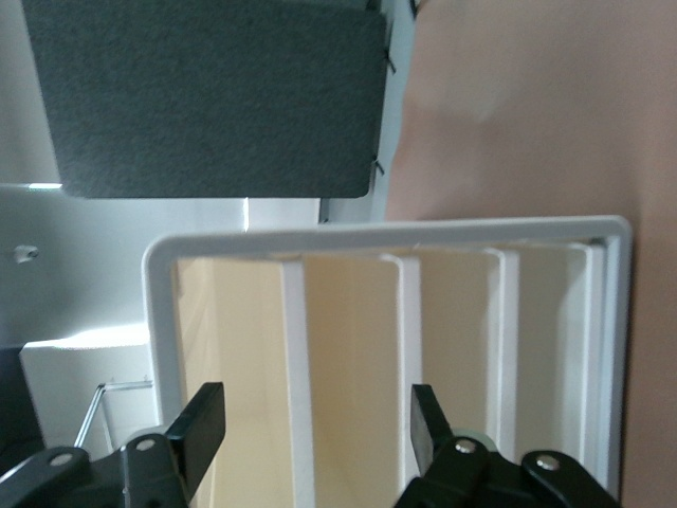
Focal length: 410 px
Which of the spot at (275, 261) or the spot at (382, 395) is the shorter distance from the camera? the spot at (275, 261)
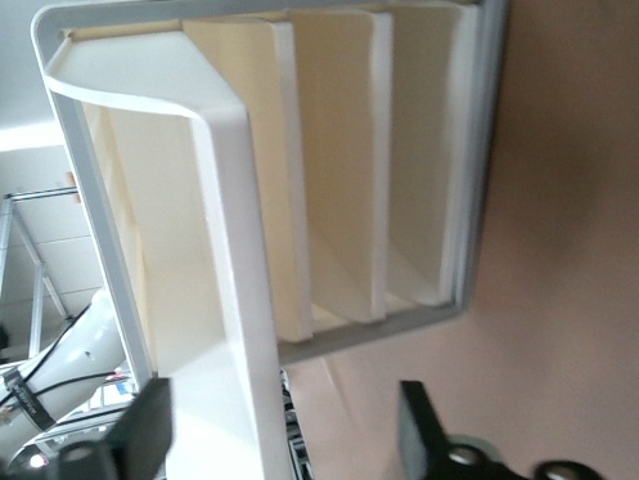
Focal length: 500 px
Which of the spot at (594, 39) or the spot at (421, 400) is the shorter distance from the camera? the spot at (421, 400)
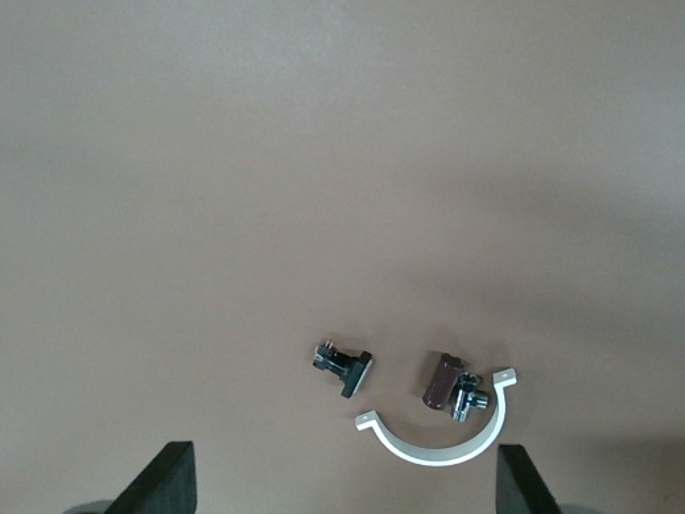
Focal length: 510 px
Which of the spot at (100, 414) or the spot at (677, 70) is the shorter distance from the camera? the spot at (677, 70)
